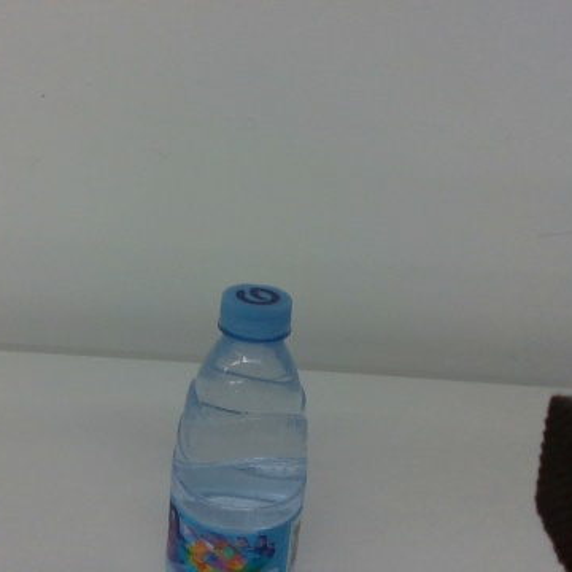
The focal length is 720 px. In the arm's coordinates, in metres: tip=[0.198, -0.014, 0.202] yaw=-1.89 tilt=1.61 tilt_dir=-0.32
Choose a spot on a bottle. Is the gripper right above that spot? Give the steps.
Bottle: at (240, 442)
Spot straight below the gripper: below the image
Offset right in the image ≈ 0.007 m
Offset up in the image ≈ 0.207 m
Image right, in the arm's axes = (cos(yaw), sin(yaw)) = (cos(-1.89), sin(-1.89)) = (-0.314, -0.949)
Image up, in the arm's axes = (-sin(yaw), cos(yaw)) = (0.949, -0.314)
Move = offset right · image right + offset up · image up = 0.007 · (-0.314, -0.949) + 0.207 · (0.949, -0.314) = (0.194, -0.072) m
Target = tip + move = (0.198, -0.014) + (0.194, -0.072) = (0.392, -0.086) m
Length of the move = √(0.194² + (-0.072)²) = 0.207 m
Lined up (within 0.02 m)? 0.207 ≥ 0.02, so no
